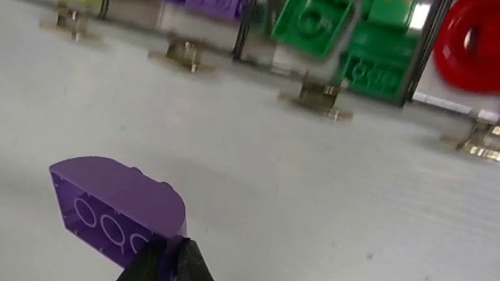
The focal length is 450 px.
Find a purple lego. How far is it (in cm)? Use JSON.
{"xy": [115, 207], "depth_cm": 14.9}
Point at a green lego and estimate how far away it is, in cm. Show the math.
Position in the image: (315, 16)
Edges: (286, 6), (343, 32)
Apparent span = √((343 - 286)² + (32 - 6)²) = 63 px
Physical span ≈ 3.3 cm
Depth = focal length · physical span / apparent span = 450 · 3.3 / 63 = 23.6 cm
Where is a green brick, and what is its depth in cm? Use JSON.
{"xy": [375, 62], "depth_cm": 22.9}
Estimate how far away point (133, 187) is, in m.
0.159
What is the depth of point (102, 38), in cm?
31.2
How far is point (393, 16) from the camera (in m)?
0.207
